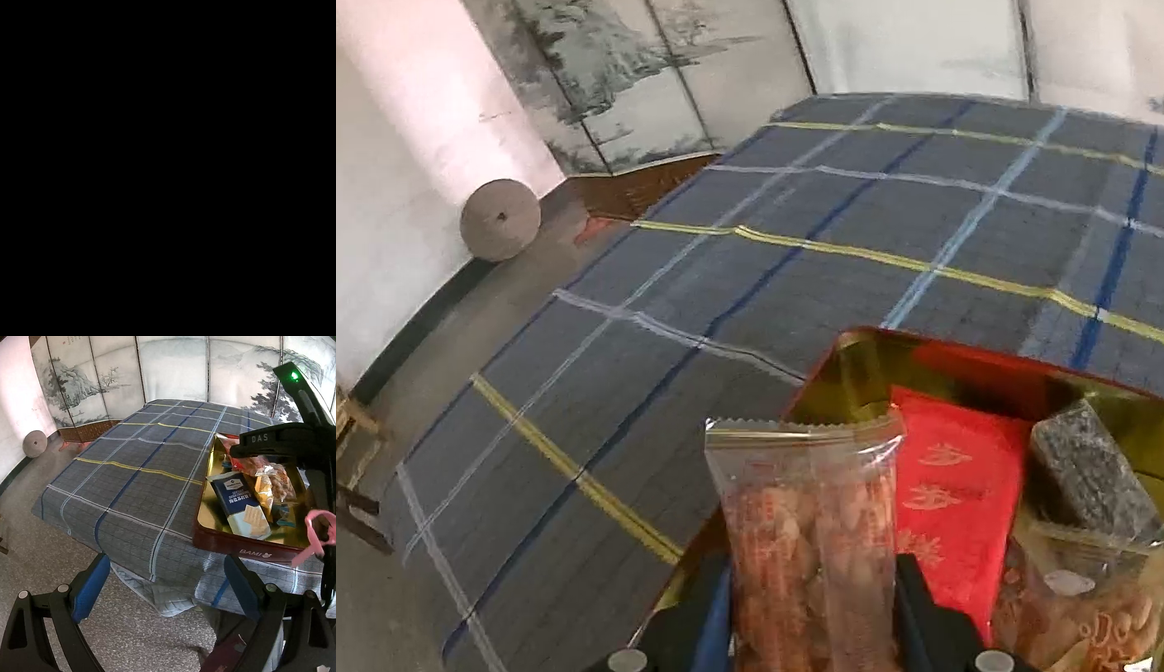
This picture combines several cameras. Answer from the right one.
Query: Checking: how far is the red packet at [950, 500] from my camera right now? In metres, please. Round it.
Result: 0.15 m
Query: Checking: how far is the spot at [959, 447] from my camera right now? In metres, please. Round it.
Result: 0.16 m
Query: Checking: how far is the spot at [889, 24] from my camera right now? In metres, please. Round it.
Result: 0.90 m
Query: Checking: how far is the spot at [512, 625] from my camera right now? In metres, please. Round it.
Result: 0.21 m
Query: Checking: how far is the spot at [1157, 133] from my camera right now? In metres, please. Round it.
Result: 0.36 m
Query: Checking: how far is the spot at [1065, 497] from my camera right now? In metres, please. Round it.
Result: 0.13 m
